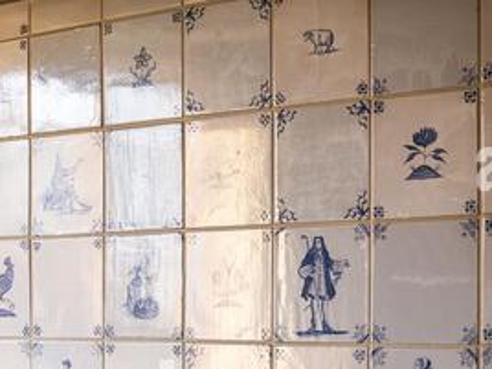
What's the camera's distance to the white tile near (424, 155)? Measure in m. approx. 2.22 m
What's the camera's distance to the point at (153, 243)? Measure in m. approx. 2.46 m
What's the camera's distance to the point at (85, 164)? Measure in m. approx. 2.53 m
What's the camera's distance to the point at (41, 70)? Measure in m. approx. 2.58 m
What's the camera's distance to the point at (44, 83)? Measure in m. approx. 2.57 m
What is the distance between the point at (41, 70) and the point at (153, 243), measured point to point? Measure in m. approx. 0.29 m
